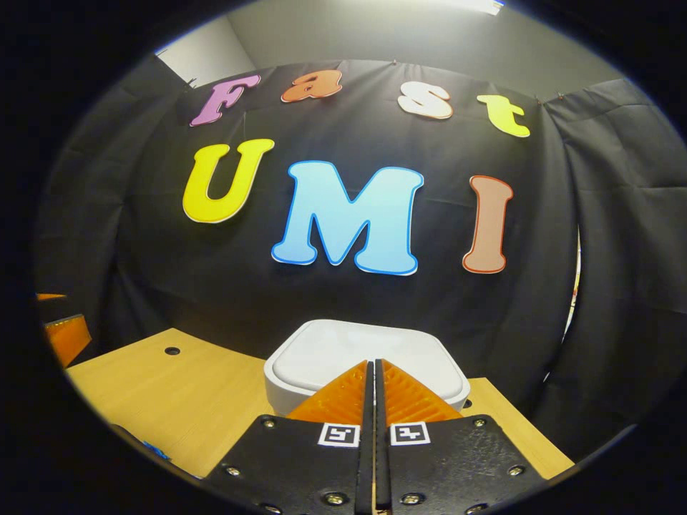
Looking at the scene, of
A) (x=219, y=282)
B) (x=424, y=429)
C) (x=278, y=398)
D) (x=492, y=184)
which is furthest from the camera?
(x=219, y=282)

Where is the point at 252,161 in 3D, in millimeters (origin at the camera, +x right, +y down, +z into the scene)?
(-282, -327, 594)

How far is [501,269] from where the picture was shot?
548 mm

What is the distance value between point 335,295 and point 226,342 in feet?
1.46

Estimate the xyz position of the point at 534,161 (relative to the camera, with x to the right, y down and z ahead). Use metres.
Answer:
(0.642, -0.397, 0.513)

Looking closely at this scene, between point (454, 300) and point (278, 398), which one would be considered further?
point (454, 300)

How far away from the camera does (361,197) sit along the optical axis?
55.1 centimetres

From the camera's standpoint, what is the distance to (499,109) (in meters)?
0.53

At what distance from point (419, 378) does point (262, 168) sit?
0.67 meters

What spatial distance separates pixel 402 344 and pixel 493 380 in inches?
24.23

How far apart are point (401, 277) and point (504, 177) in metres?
0.49

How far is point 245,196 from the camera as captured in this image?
59.0cm

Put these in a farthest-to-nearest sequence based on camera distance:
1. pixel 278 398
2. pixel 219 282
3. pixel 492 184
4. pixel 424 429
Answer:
pixel 219 282
pixel 492 184
pixel 278 398
pixel 424 429

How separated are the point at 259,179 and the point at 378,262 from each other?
1.403ft

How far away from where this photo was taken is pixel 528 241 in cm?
53.5

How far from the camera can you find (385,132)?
0.57 metres

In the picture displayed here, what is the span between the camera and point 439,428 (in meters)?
0.06

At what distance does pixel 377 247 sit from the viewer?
0.55 m

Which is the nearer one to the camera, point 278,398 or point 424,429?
point 424,429

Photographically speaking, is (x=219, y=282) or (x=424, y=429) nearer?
(x=424, y=429)

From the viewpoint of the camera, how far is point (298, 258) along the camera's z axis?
1.869ft

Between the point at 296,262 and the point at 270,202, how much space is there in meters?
0.20

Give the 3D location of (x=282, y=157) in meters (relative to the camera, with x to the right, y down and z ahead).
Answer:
(-0.186, -0.327, 0.589)
